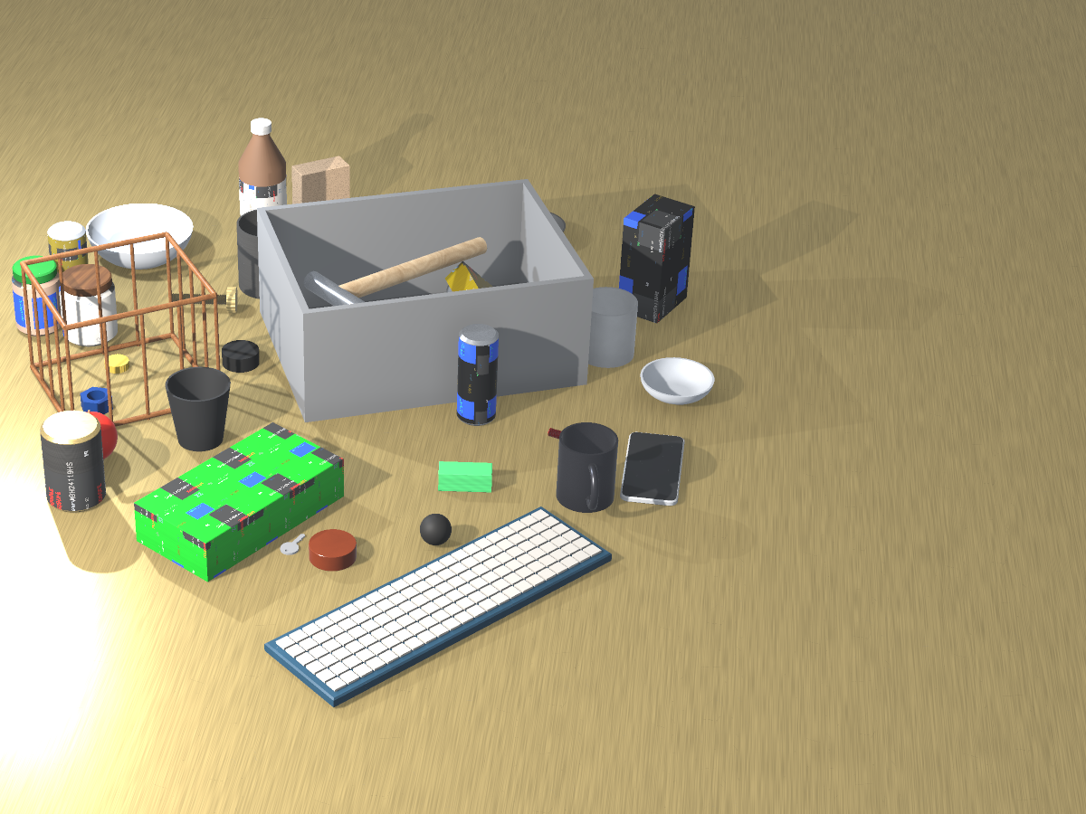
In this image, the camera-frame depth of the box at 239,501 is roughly 2.71 m.
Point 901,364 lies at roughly 3.16 m from the camera.
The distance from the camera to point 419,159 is 3.64 m.
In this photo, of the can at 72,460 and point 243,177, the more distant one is point 243,177.
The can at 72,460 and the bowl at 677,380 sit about 0.86 m from each other.
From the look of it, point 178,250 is 3.00 m from the camera.
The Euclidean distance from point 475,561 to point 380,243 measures 0.67 m.
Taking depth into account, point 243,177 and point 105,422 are 0.56 m apart.
